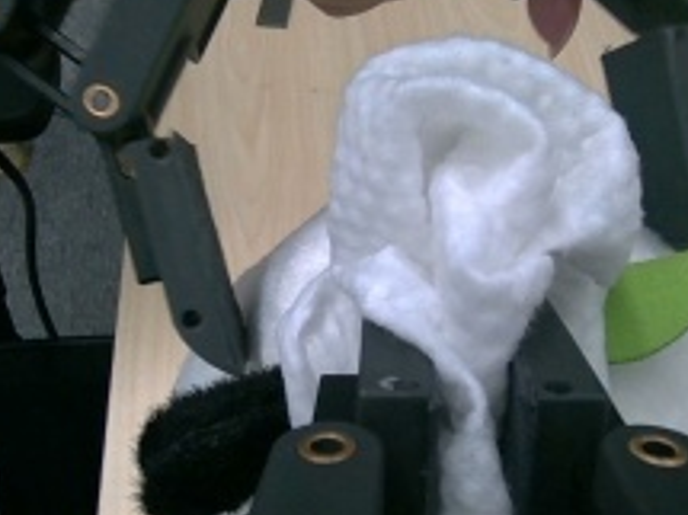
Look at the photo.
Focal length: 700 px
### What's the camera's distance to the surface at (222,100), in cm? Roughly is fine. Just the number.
45

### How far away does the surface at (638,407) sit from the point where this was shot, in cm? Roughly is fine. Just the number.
10

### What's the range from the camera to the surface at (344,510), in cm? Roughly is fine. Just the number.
6

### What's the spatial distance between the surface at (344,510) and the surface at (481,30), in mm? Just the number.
470

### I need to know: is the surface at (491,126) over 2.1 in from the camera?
yes

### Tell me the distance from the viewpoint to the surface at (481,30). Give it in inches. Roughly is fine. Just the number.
19

